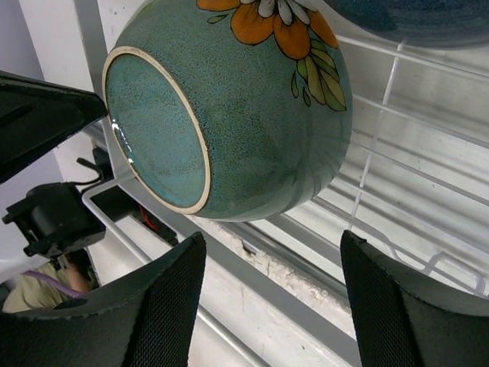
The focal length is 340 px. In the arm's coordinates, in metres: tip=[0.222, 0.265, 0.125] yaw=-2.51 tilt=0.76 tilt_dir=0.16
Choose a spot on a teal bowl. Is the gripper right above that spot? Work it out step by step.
Teal bowl: pixel (253, 105)
Where the gripper would land: (385, 146)
Offset right in the image ~ -0.022 m
Offset up in the image ~ 0.047 m
Image right, in the arm's axes = (cos(yaw), sin(yaw)) = (cos(-2.51), sin(-2.51)) = (-0.807, -0.590)
Image up, in the arm's axes = (-sin(yaw), cos(yaw)) = (0.590, -0.807)
Move = offset right * image right + offset up * image up = -0.022 * (-0.807, -0.590) + 0.047 * (0.590, -0.807) = (0.045, -0.025) m
Goal = tip + move = (0.222, 0.265) + (0.045, -0.025) = (0.267, 0.240) m
Distance to move = sqrt(0.045**2 + (-0.025)**2) = 0.051 m
Lined up (within 0.02 m)? 0.051 >= 0.02, so no
